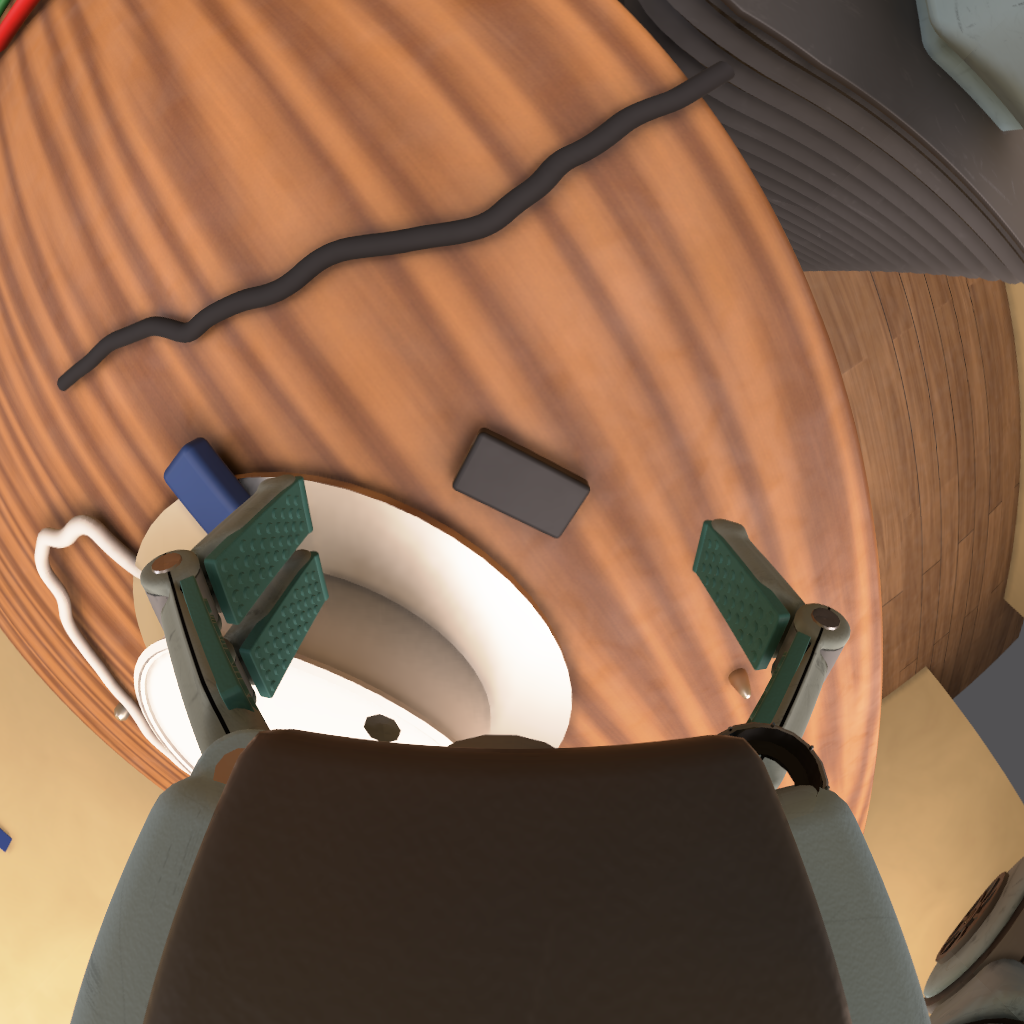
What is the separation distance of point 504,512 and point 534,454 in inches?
1.34

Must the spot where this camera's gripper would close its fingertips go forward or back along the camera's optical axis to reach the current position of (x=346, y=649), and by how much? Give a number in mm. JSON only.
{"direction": "forward", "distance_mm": 78}

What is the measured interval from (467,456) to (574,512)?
63 mm

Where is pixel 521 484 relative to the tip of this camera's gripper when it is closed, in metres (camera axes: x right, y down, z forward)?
(0.006, -0.023, 0.092)

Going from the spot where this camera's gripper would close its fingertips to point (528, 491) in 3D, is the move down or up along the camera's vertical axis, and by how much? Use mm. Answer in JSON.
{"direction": "up", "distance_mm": 20}

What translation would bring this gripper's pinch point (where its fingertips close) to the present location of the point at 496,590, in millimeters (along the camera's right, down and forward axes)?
(-7, 36, 124)

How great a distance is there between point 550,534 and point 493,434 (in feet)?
0.202

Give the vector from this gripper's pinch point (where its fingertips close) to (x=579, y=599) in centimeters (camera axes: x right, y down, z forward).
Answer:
(4.4, 4.5, 14.1)

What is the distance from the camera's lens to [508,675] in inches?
11.37

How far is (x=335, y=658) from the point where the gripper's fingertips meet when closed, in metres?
0.128

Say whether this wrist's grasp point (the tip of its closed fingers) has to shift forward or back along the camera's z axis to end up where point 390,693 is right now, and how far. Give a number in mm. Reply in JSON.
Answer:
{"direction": "forward", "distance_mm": 73}

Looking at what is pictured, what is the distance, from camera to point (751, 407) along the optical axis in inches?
8.58

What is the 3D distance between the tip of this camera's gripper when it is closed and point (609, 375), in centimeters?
12.3

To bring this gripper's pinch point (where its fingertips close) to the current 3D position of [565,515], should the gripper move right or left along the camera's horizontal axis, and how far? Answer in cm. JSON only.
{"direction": "right", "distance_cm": 3.0}

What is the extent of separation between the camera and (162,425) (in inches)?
8.67

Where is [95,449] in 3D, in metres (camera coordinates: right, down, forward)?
(-0.309, -0.046, 0.225)

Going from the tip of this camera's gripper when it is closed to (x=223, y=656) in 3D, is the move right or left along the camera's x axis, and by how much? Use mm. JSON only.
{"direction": "left", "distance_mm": 43}

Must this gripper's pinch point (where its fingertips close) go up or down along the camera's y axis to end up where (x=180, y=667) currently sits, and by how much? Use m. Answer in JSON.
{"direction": "down", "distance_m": 0.017}

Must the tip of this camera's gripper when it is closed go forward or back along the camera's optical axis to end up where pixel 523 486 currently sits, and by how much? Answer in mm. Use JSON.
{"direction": "forward", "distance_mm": 92}

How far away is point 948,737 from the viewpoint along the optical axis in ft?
3.799
